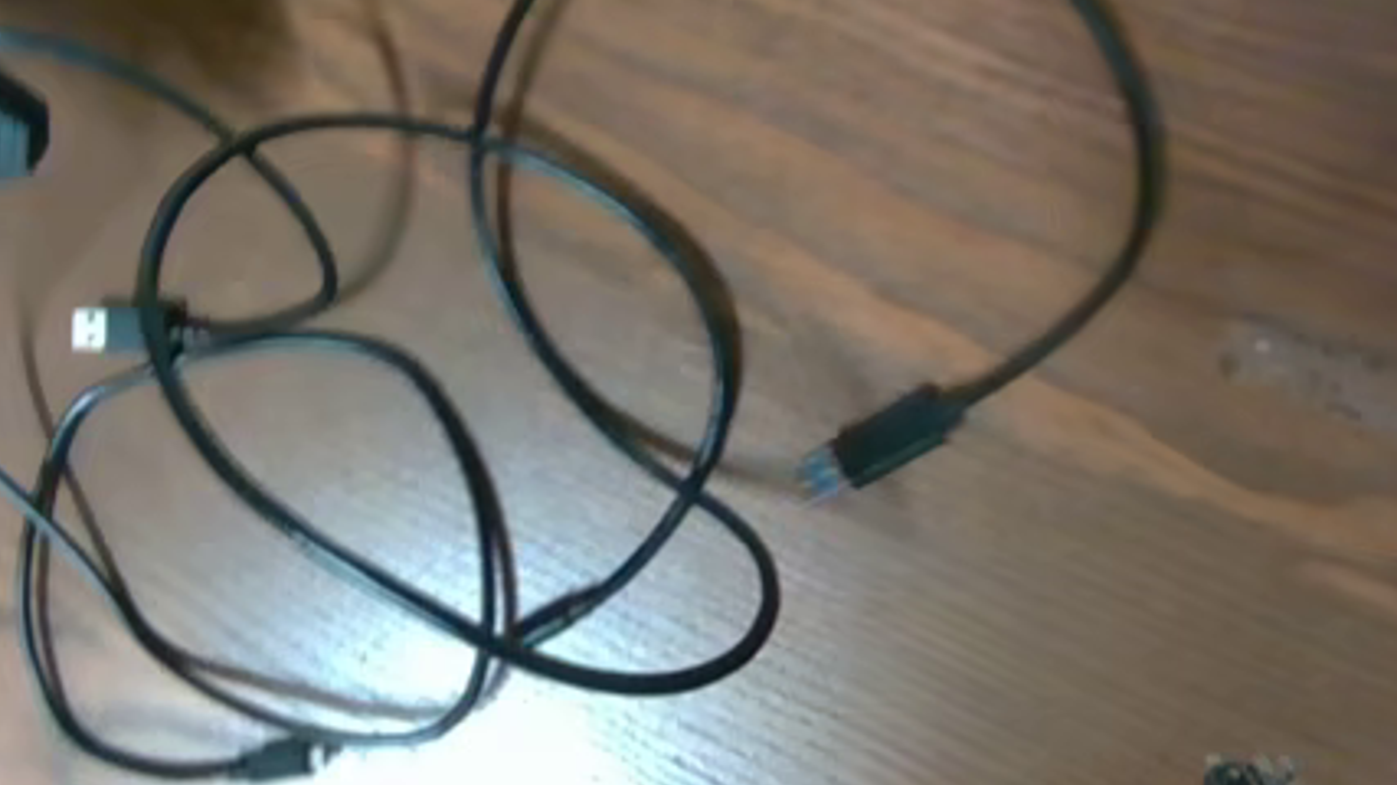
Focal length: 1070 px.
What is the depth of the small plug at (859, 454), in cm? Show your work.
True size: about 4.5 cm
Endpoints: (802, 487), (953, 403)
Size in the image = sqrt((953 - 802)^2 + (487 - 403)^2) = 173 px
Depth = focal length * true size / size in the image = 1070 * 4.5 / 173 = 27.8 cm
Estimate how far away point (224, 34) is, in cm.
32.4
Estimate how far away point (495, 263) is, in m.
0.306
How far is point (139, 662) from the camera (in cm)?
34.8
